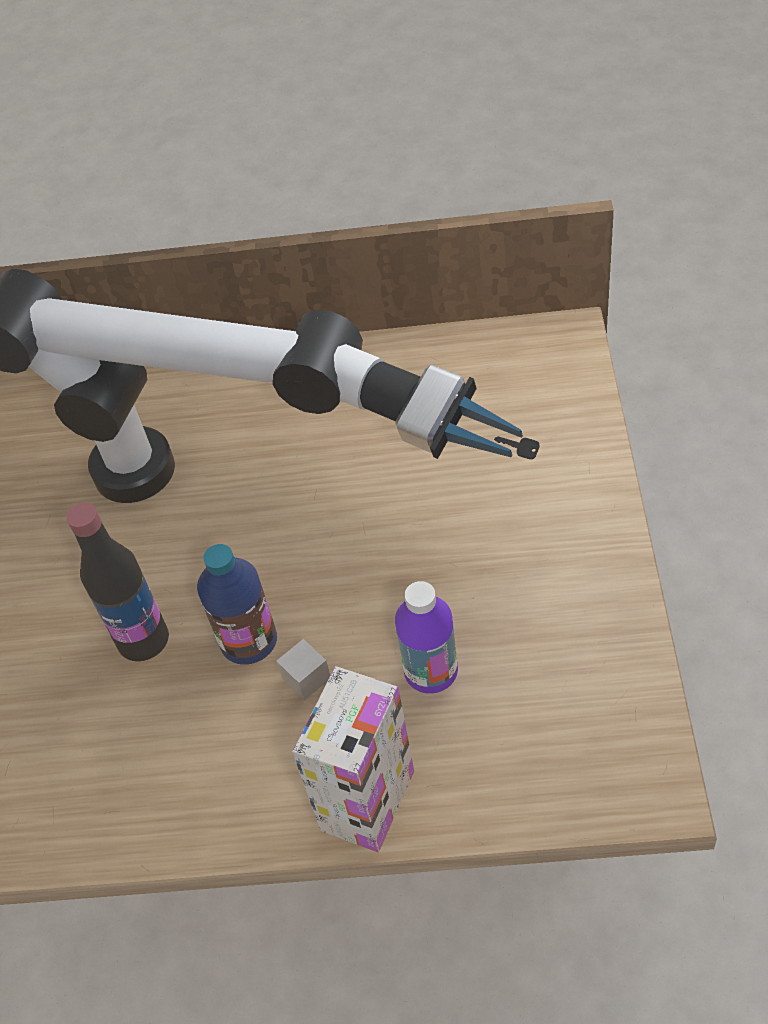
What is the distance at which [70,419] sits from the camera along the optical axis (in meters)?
1.392

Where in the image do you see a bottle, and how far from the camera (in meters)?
[117,588], 1.242 meters

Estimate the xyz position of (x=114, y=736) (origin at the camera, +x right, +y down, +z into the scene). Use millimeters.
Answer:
(-289, 240, 1295)

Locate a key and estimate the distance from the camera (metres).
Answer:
[522,446], 1.260 metres

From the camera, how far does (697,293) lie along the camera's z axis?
8.334 feet

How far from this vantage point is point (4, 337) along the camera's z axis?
130.4 cm

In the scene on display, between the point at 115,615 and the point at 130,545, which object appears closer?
the point at 115,615

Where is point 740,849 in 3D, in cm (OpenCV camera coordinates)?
(53.4, 50.5, 181.1)

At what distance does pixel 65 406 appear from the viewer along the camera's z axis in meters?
1.374

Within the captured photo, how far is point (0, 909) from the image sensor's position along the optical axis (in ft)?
6.149

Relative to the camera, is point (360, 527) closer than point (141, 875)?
No

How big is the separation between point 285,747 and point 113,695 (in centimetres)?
20.8

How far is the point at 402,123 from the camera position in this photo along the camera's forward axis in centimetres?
301.5

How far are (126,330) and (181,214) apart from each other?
1.661 meters

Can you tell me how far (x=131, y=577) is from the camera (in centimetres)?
124.9

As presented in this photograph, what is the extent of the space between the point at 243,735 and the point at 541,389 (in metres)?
0.585

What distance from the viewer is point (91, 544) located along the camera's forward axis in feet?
3.941

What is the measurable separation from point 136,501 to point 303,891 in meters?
0.713
